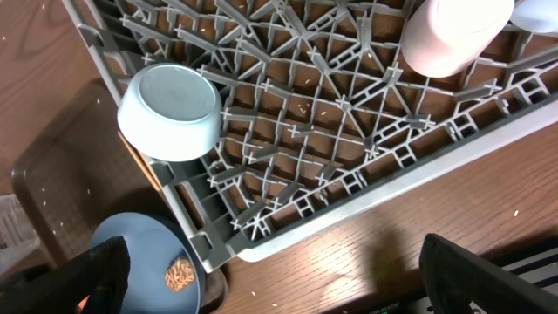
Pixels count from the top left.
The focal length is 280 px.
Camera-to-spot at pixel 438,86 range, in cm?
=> 30.3
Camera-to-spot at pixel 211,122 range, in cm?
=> 31.1
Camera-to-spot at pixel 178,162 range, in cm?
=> 35.3
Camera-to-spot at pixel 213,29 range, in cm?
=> 37.6
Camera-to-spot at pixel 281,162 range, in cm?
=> 37.7
